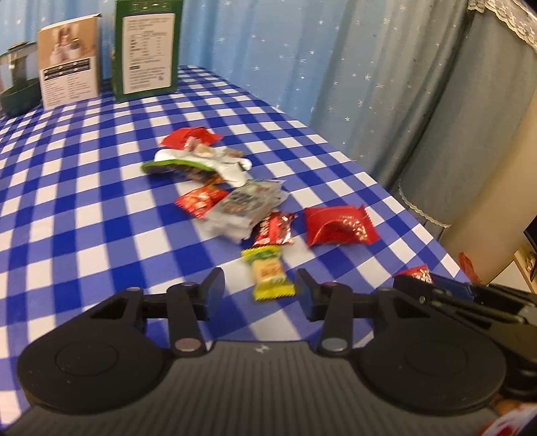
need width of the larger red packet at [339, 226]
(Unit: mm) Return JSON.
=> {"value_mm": 36}
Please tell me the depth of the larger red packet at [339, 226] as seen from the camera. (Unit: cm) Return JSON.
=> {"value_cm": 21.2}
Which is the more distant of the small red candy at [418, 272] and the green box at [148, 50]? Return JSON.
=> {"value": "green box"}
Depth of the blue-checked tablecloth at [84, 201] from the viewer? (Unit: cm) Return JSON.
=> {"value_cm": 20.8}
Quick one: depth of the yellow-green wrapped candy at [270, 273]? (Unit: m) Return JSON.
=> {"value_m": 0.183}
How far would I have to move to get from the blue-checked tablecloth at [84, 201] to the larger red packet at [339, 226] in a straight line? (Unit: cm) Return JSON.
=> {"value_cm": 24.9}
